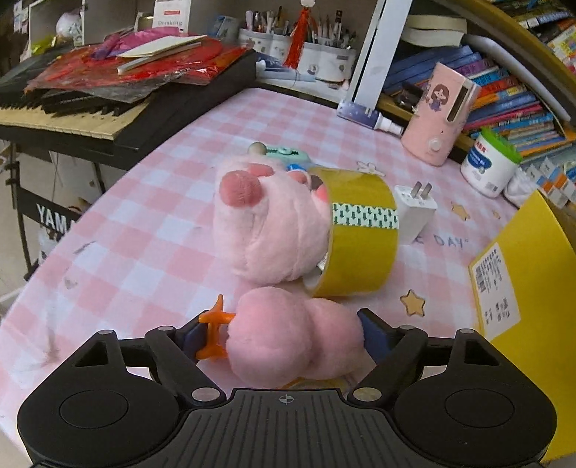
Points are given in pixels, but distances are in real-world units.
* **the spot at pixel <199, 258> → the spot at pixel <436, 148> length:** 387 mm.
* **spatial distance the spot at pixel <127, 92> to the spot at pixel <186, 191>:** 174 mm.
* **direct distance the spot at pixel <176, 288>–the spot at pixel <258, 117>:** 292 mm.
